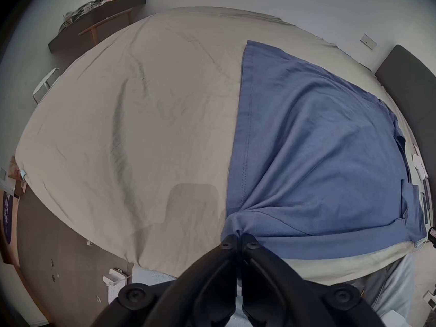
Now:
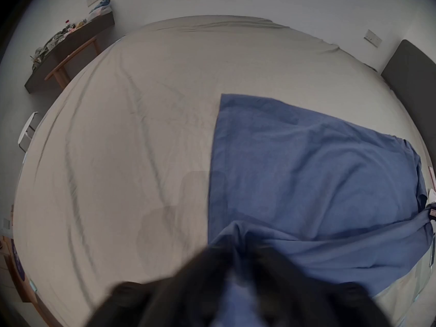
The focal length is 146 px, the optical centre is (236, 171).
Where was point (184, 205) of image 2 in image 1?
[231, 67]
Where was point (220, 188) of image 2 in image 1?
[250, 66]
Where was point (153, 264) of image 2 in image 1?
[209, 82]
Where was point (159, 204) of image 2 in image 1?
[217, 65]
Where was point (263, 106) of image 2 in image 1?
[271, 51]
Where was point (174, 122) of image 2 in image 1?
[223, 47]
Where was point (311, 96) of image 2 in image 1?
[302, 56]
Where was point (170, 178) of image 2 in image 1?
[223, 60]
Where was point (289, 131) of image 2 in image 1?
[286, 61]
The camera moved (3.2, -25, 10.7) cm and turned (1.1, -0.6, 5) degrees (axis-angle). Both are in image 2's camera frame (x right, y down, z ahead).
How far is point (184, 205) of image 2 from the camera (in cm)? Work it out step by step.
Same point in image 1: (231, 67)
Lens distortion: too large to triangulate
Depth ≈ 15.6 cm
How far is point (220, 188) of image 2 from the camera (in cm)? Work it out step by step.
Same point in image 1: (250, 66)
Lens distortion: too large to triangulate
Depth ≈ 16.9 cm
